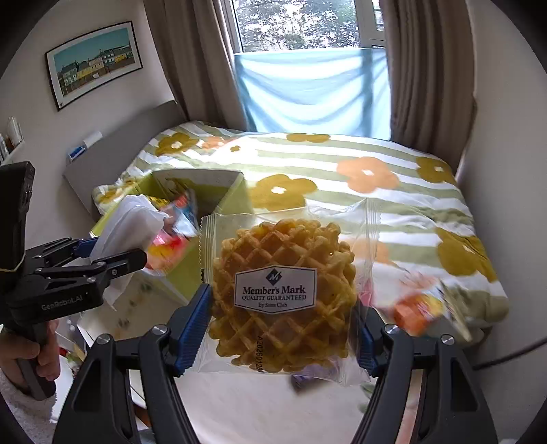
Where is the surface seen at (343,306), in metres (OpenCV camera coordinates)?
(0.032, 0.034, 0.090)

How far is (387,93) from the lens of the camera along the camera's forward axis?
982 mm

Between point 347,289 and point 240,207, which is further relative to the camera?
point 240,207

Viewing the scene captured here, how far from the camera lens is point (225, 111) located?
1451mm

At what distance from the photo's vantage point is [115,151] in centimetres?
104.0

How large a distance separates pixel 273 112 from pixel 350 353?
1.635 metres

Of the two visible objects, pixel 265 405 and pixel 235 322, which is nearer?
pixel 235 322

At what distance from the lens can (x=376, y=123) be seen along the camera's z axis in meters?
1.173

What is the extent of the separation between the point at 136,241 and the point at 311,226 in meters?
0.142

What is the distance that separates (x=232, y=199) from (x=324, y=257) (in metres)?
0.268

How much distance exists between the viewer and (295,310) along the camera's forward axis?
0.300ft

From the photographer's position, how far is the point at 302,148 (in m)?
1.032

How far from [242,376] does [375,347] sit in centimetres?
26.3

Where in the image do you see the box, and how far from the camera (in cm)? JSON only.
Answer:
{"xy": [232, 195], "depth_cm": 34.4}

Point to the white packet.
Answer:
[130,225]

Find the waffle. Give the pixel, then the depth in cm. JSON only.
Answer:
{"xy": [284, 290], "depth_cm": 9.5}

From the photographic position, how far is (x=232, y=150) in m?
1.139

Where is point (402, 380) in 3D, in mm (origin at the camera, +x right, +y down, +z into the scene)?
(42, 48, 45)

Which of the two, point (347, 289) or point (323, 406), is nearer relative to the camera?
point (347, 289)

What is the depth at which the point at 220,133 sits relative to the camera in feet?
4.543
